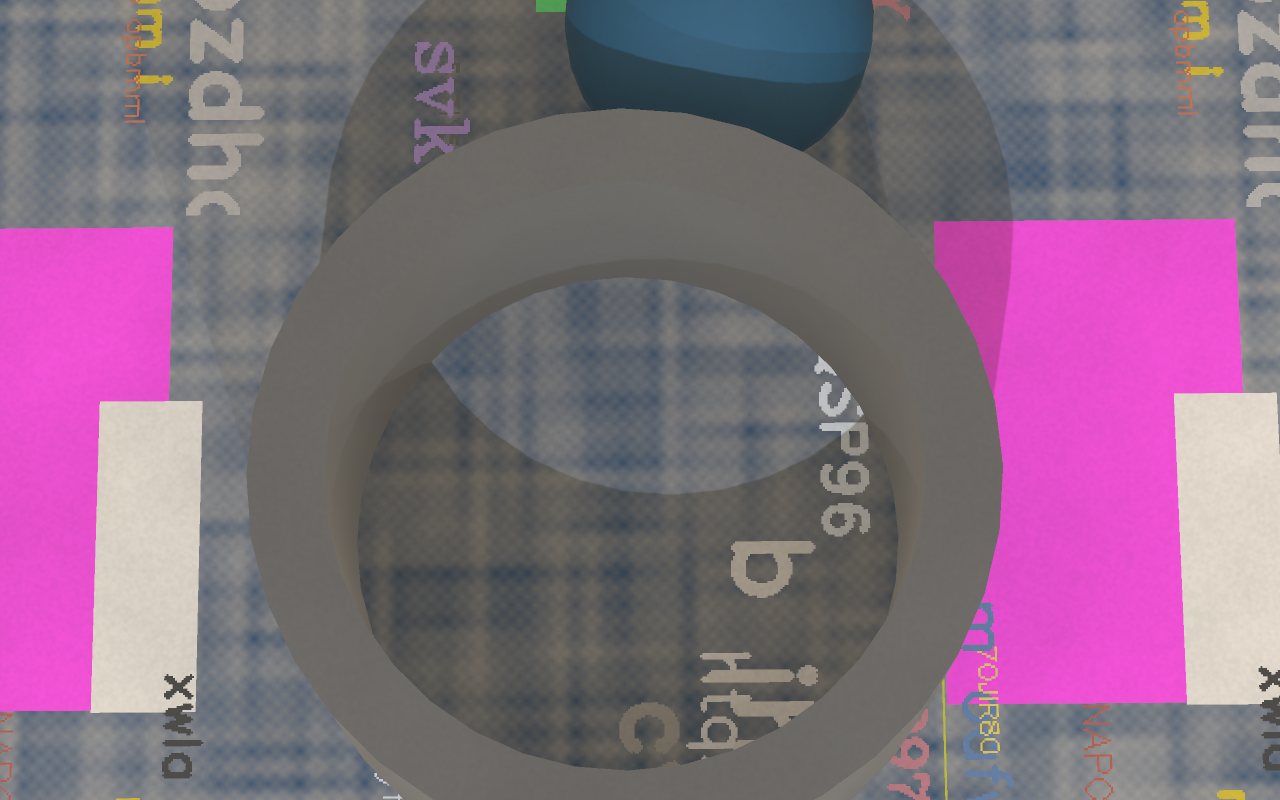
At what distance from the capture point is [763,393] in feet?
1.566

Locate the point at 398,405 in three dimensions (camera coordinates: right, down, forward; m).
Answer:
(-0.034, 0.001, 0.477)

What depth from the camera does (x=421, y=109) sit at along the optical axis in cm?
48.7

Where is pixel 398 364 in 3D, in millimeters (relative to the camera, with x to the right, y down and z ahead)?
(-33, -5, 462)

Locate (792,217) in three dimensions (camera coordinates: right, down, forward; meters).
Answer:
(0.020, -0.023, 0.433)

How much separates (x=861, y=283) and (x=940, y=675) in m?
0.051

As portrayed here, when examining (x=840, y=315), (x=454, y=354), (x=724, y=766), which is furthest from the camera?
(x=454, y=354)

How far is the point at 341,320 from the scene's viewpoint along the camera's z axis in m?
0.430

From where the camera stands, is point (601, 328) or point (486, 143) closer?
point (486, 143)

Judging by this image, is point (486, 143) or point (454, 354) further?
point (454, 354)

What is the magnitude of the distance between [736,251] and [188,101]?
0.288 feet

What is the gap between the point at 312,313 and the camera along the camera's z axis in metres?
0.431

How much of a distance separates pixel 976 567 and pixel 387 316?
0.083m

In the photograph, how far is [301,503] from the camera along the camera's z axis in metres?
0.425

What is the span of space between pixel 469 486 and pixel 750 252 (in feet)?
0.180

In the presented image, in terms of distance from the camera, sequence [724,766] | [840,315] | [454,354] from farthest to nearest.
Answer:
[454,354] > [840,315] > [724,766]

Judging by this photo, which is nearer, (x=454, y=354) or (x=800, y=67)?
(x=800, y=67)

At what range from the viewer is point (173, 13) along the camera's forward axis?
49.0 centimetres

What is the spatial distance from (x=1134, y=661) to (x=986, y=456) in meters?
0.057

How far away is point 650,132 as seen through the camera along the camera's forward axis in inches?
17.16

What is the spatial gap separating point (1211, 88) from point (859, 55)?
0.197 feet

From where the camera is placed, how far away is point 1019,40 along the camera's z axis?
0.489 m

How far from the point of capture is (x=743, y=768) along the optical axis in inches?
16.44
